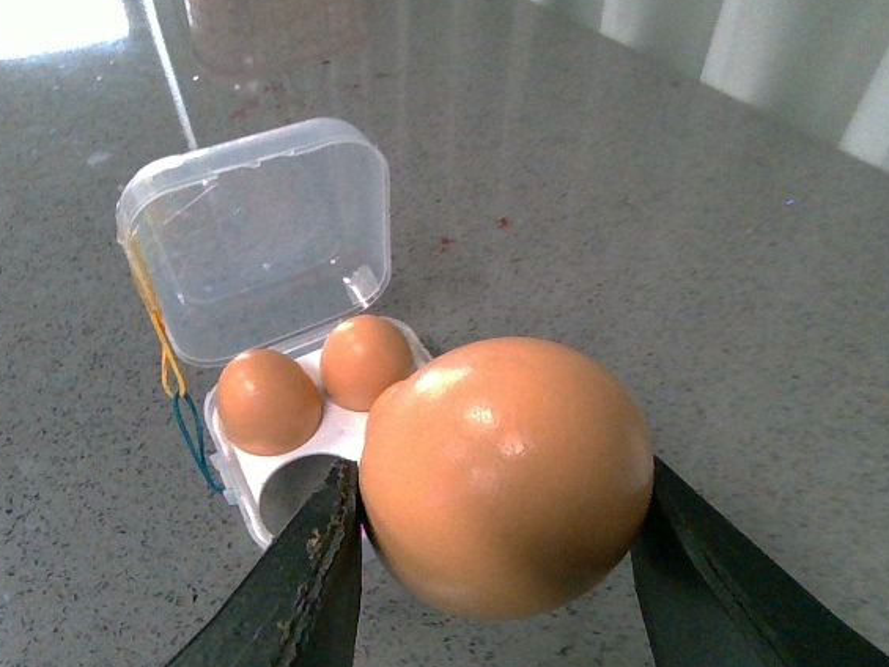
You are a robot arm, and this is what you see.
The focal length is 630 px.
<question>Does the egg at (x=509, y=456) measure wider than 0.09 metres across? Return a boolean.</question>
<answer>False</answer>
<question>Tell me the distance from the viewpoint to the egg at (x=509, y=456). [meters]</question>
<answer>~0.08 metres.</answer>
